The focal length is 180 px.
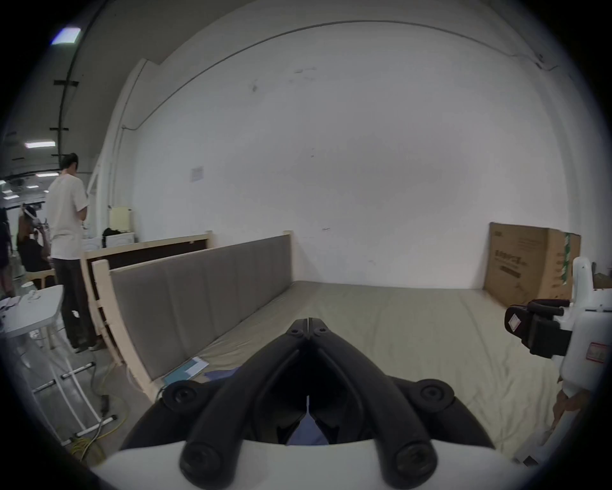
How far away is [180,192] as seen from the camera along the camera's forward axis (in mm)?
1783

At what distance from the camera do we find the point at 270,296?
102.8 cm

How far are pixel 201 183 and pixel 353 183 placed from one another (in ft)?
4.997

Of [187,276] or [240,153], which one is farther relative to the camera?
[240,153]

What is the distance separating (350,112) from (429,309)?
1.395m

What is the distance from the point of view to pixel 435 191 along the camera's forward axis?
0.980 metres

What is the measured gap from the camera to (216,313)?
62.7cm

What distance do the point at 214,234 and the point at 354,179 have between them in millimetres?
1364

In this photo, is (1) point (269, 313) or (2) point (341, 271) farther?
(2) point (341, 271)

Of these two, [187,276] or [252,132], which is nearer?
[187,276]

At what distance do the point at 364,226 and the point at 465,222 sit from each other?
75.1cm

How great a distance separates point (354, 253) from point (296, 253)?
436 millimetres

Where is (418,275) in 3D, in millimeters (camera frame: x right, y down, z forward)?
(778, 202, 1089)

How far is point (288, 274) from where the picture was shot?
49.71 inches

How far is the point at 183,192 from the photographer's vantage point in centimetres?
176.2

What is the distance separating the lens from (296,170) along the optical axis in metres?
1.290

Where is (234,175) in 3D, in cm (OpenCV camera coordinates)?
(-65.4, -63.7, 148.6)

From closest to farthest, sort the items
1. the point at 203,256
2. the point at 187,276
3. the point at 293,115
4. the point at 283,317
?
the point at 187,276, the point at 203,256, the point at 283,317, the point at 293,115

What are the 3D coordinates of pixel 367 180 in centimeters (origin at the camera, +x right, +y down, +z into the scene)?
(41.0, -44.0, 113.3)

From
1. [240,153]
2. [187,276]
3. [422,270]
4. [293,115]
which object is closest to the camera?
[187,276]

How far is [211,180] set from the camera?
5.203 feet

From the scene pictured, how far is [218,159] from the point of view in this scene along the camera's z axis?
1.531 meters

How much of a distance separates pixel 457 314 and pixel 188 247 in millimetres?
2002
